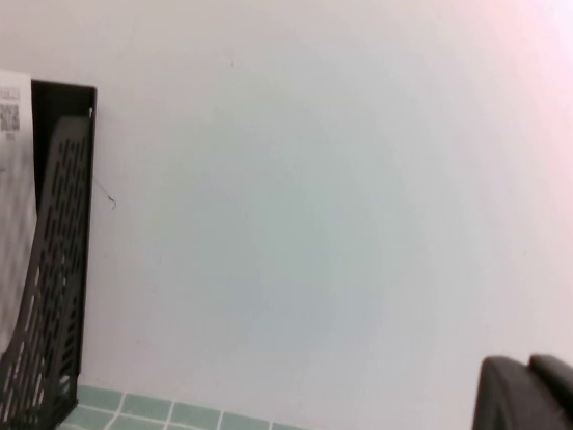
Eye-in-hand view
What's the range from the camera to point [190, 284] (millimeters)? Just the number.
574
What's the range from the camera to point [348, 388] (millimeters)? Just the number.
578
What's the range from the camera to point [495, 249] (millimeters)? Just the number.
533
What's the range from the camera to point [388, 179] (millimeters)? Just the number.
531
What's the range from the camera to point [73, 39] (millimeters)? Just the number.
541
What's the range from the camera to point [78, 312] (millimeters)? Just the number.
556
